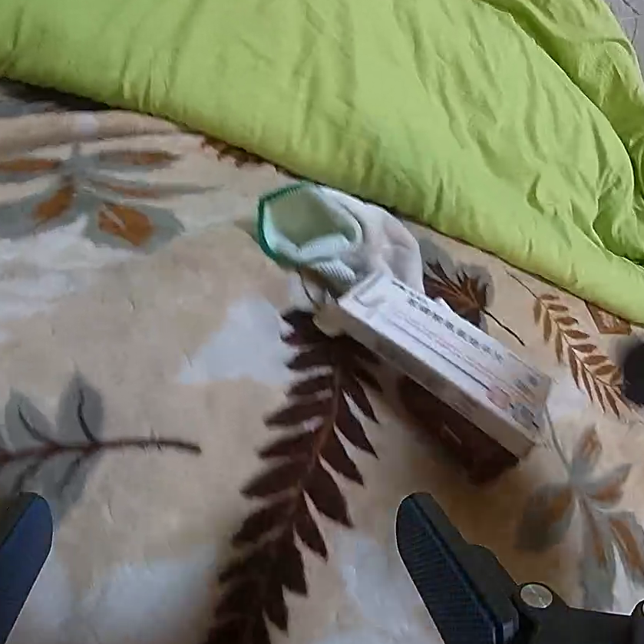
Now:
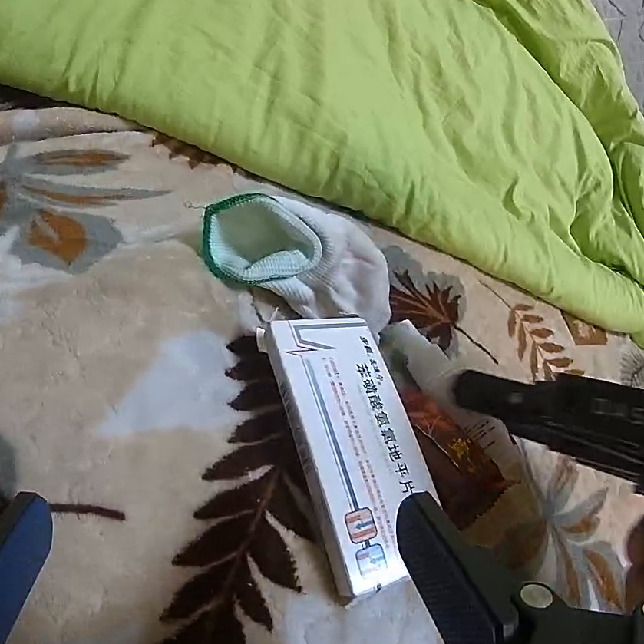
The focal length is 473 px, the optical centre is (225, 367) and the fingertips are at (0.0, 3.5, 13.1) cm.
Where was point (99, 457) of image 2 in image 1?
[177, 400]
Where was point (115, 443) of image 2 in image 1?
[191, 389]
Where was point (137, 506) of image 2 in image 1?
[211, 443]
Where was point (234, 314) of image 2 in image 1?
[286, 290]
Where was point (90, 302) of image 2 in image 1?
[162, 274]
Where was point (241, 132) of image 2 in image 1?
[283, 133]
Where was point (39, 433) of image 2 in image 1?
[123, 381]
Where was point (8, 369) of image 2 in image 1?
[92, 329]
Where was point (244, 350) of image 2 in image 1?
[296, 321]
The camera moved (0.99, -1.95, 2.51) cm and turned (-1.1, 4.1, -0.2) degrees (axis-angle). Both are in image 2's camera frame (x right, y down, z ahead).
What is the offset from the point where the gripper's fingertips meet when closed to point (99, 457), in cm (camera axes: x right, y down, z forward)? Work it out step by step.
Same point in image 1: (177, 400)
Lens distortion: small
Without the rotation = (177, 400) rotated by (1.1, -4.1, 0.2) degrees = (142, 391)
Disparity in y = 391 - 457 = -66 px
Pixels from centre = 391 - 367 = 24 px
Depth = (focal length × move down - pixels from centre × move ahead) / disparity = (473 × (-1.95) - 24 × 2.51) / (-66) = (-922.35 - 60.24) / (-66) = -982.59 / (-66) = 14.9 cm
Right of the camera = (x - centre x) × depth / focal length = (99 - 225) × 14.9 / 473 = -4.0 cm
Down from the camera = (y - centre y) × depth / focal length = (457 - 367) × 14.9 / 473 = 2.8 cm
Offset = (right, down, depth) - fingertips = (-4.0, 2.8, 14.9) - (0.0, 3.5, 13.1) = (-4.0, -0.7, 1.8) cm
Would closing now pinch that exact spot? no
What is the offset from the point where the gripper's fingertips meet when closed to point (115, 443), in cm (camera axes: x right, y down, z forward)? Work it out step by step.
Same point in image 1: (191, 389)
Lens distortion: small
Without the rotation = (191, 389) rotated by (1.1, -4.1, 0.2) degrees = (157, 380)
Disparity in y = 380 - 443 = -63 px
Pixels from centre = 380 - 367 = 13 px
Depth = (focal length × move down - pixels from centre × move ahead) / disparity = (473 × (-1.95) - 13 × 2.51) / (-63) = (-922.35 - 32.63) / (-63) = -954.98 / (-63) = 15.2 cm
Right of the camera = (x - centre x) × depth / focal length = (115 - 225) × 15.2 / 473 = -3.5 cm
Down from the camera = (y - centre y) × depth / focal length = (443 - 367) × 15.2 / 473 = 2.4 cm
Offset = (right, down, depth) - fingertips = (-3.5, 2.4, 15.2) - (0.0, 3.5, 13.1) = (-3.5, -1.1, 2.1) cm
Would closing now pinch that exact spot? no
